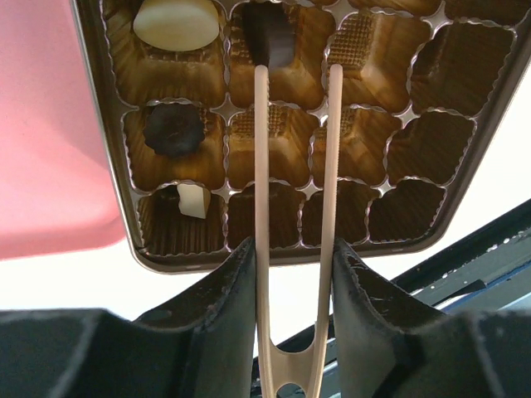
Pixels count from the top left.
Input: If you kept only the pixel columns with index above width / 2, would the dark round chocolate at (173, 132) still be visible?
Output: no
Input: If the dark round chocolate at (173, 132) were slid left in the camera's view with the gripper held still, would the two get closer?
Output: no
